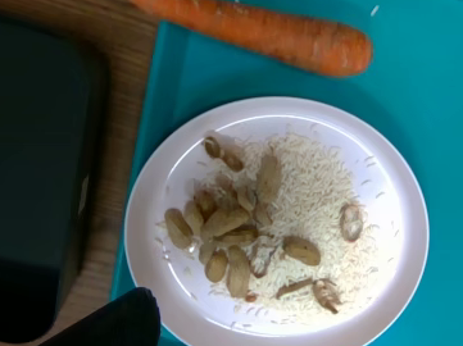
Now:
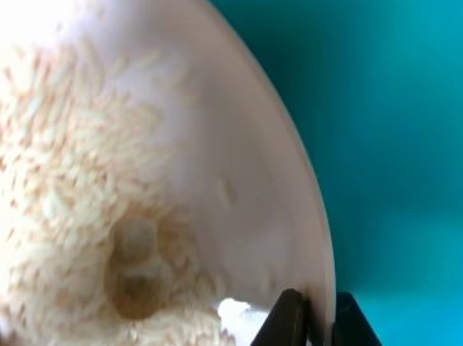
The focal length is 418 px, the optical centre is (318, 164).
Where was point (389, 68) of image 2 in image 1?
out of view
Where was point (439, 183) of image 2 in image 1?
out of view
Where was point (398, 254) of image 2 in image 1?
[457, 208]
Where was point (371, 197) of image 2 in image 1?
[452, 187]
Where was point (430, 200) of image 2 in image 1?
out of view
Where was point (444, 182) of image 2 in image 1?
out of view
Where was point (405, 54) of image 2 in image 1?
out of view
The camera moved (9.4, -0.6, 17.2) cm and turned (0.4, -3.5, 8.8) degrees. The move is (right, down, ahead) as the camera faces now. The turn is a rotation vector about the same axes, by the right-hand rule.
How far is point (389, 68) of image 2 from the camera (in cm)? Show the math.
Match in image 1: out of view, so can't triangulate
Depth by eye ~ 8.9 cm
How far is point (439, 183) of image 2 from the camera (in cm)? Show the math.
Match in image 1: out of view, so can't triangulate
Depth by eye ~ 9.7 cm
